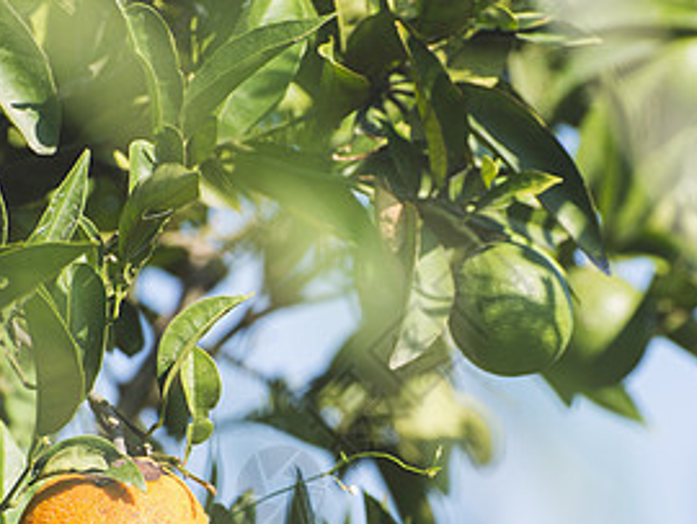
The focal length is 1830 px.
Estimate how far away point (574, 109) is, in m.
0.824
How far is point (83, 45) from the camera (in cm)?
67.5
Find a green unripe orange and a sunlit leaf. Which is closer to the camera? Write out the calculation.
Green unripe orange: pixel (602, 334), depth ≈ 82.2 cm
Sunlit leaf: pixel (540, 158), depth ≈ 71.3 cm
Comparison: 71.3 < 82.2
Answer: sunlit leaf
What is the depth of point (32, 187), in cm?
69.1
